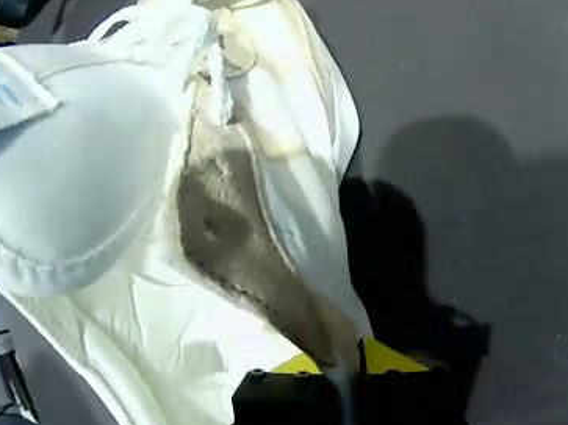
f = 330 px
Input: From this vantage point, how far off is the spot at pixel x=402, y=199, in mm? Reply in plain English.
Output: Roughly 152 mm from the viewpoint.
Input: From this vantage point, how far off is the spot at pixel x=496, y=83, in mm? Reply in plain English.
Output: Roughly 138 mm from the viewpoint.
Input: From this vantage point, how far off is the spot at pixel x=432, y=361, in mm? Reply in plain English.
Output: Roughly 143 mm from the viewpoint.
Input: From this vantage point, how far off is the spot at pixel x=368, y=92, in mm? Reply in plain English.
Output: Roughly 159 mm from the viewpoint.
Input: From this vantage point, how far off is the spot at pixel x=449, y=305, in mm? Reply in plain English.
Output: Roughly 142 mm from the viewpoint.
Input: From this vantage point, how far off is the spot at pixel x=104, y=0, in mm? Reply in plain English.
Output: Roughly 235 mm from the viewpoint.
